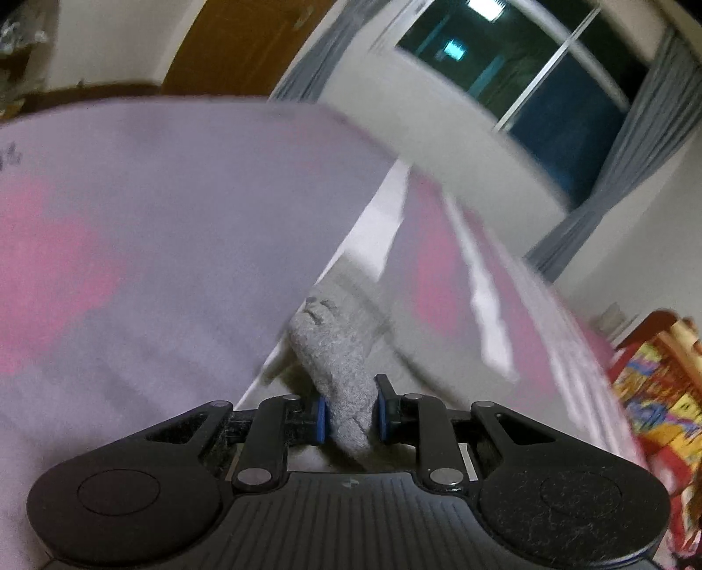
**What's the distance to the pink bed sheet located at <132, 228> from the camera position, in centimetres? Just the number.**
16.2

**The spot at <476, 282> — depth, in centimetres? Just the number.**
45.6

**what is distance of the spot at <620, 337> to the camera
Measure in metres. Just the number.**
1.416

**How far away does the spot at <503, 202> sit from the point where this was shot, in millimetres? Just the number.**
1819

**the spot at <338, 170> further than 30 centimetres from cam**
Yes.

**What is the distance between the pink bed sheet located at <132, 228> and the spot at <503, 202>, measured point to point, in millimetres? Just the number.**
2052

